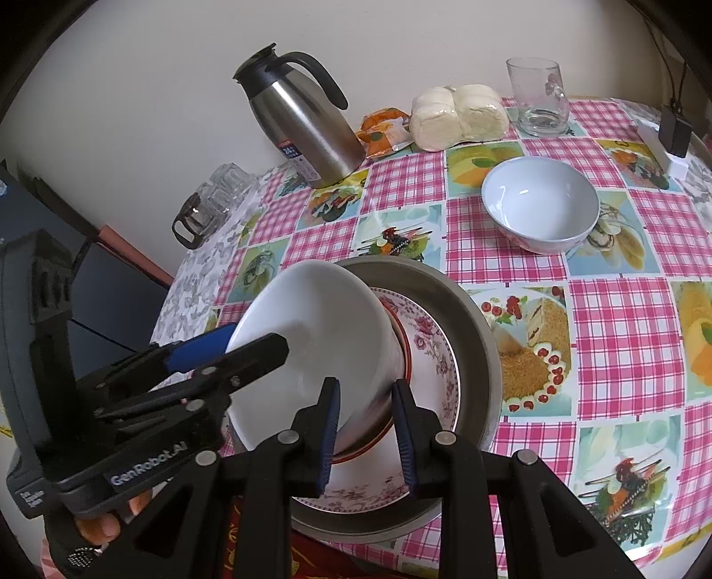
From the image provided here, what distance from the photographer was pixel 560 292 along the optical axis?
0.640 ft

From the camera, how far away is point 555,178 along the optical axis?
7.75 inches

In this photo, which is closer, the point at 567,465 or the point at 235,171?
the point at 567,465

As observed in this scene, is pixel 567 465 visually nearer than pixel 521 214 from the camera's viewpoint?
Yes

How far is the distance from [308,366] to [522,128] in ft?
1.45

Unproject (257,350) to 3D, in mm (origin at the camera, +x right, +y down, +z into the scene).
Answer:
(-53, 19, 131)

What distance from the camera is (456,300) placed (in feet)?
0.61

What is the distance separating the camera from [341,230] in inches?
14.57

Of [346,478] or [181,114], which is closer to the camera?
[346,478]

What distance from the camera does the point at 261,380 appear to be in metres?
0.17

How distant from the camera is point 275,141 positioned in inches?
14.80

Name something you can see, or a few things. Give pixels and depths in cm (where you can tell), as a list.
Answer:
- smaller white bowl (539, 205): 21.8 cm
- red-rimmed dish (401, 352)
- floral plate (432, 356): 19.5 cm
- round metal pan (472, 339): 17.2 cm
- deep white bowl (321, 330): 17.2 cm

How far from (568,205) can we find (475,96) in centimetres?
21.4

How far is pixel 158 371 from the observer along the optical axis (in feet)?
0.44

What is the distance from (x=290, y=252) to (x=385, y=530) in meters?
0.38

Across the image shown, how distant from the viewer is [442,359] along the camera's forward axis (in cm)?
18.3

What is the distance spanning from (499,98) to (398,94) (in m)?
0.23

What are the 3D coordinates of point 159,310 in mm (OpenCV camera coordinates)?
(-1177, -19, 1280)
